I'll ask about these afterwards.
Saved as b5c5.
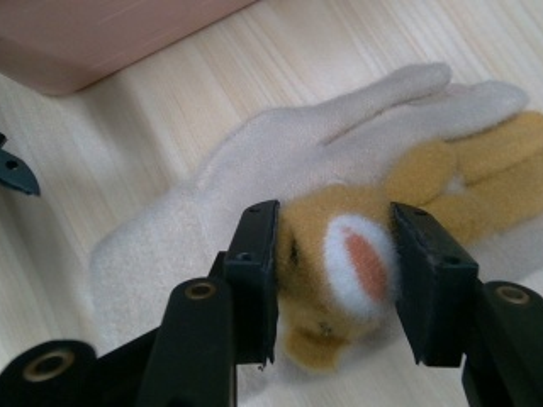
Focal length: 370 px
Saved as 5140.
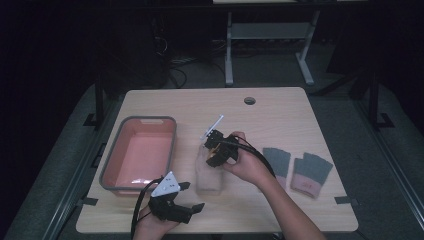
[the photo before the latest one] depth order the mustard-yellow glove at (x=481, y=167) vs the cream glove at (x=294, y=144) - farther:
cream glove
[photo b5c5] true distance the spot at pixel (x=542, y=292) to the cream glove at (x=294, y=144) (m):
0.140
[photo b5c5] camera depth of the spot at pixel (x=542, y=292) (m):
0.170
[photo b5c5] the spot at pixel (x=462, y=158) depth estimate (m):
0.137
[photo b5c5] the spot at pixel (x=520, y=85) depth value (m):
0.188
